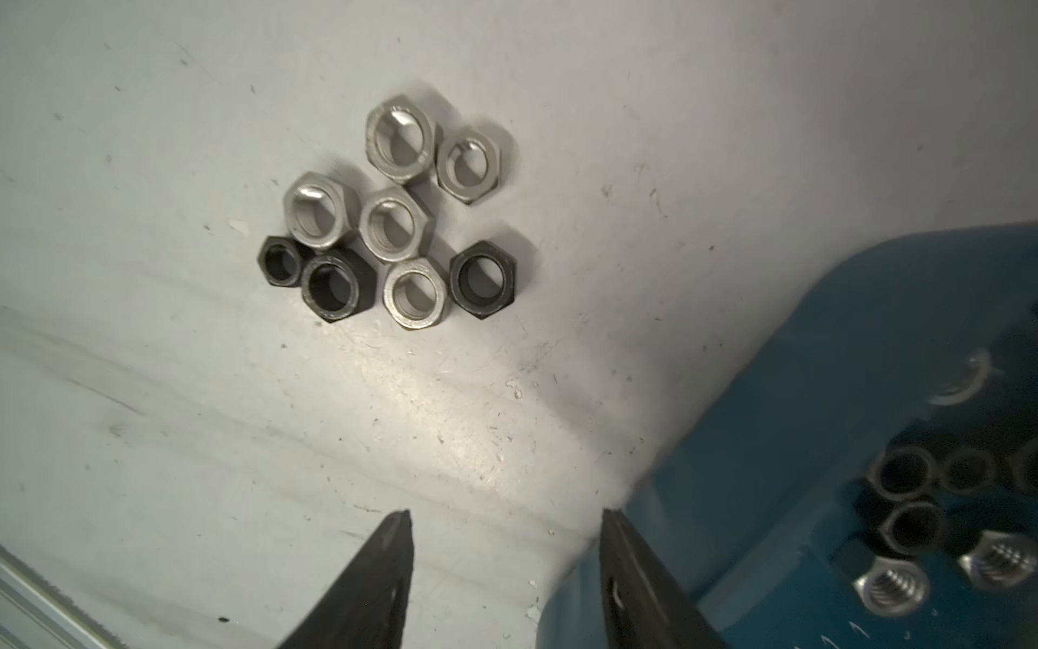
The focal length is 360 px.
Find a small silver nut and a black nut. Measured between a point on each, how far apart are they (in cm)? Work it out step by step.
Small silver nut: at (322, 204), depth ≈ 13.7 cm
Black nut: at (481, 305), depth ≈ 12.6 cm
Offset across the image ≈ 7.1 cm
Depth offset = 13.7 - 12.6 = 1.1 cm
Distance = √(offset across the image² + depth offset²) = √(7.1² + 1.1²) = 7.2 cm
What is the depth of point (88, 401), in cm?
16.6
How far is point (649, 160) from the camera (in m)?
0.124
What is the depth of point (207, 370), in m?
0.157
